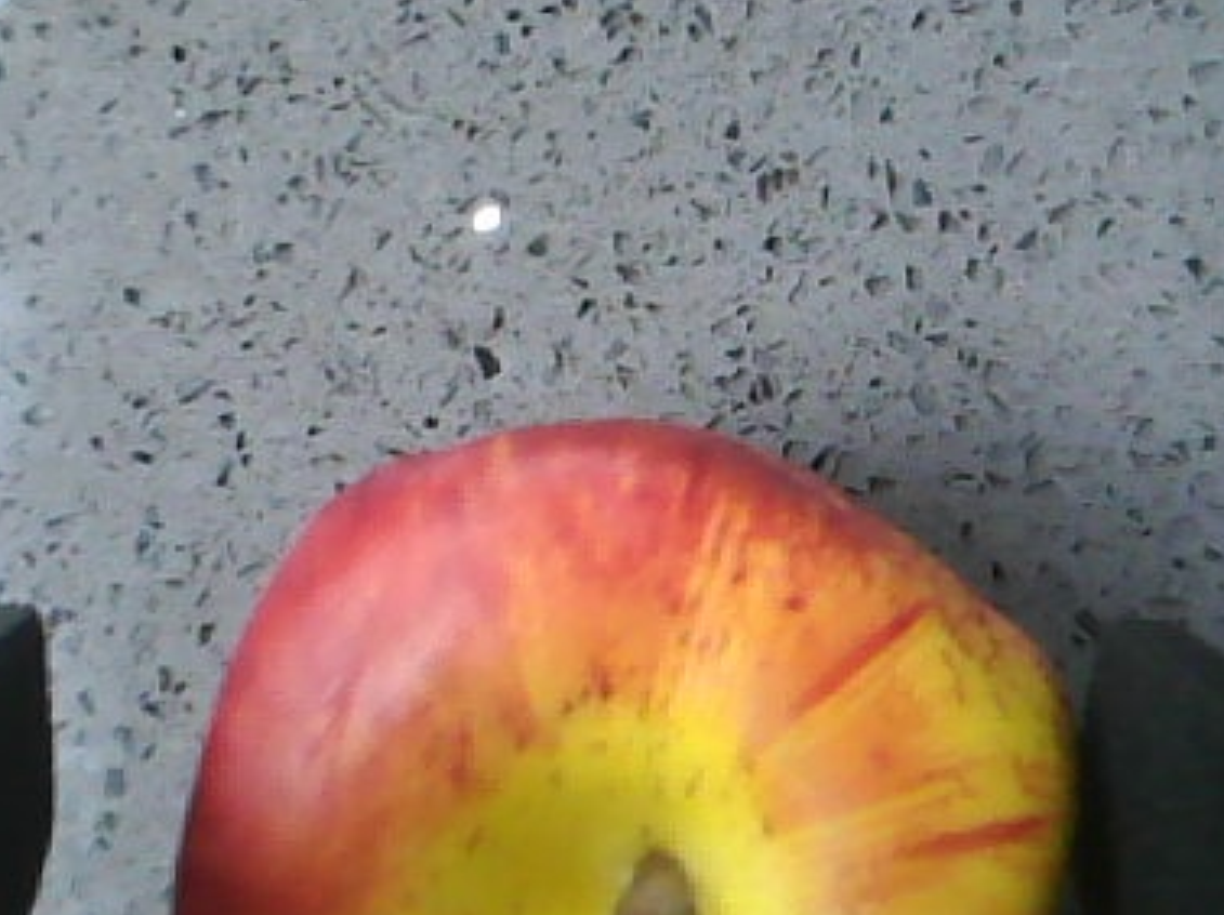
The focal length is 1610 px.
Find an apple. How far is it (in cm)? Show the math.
Location: (628, 819)
Endpoints: (196, 788), (1069, 788)
Size in the image = 1069 − 196 = 873 px
Actual size ≈ 6.6 cm
Distance = focal length × actual size ÷ size in the image = 1610 × 6.6 ÷ 873 = 12.2 cm
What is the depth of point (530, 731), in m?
0.117
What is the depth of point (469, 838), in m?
0.116
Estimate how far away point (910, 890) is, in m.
0.115
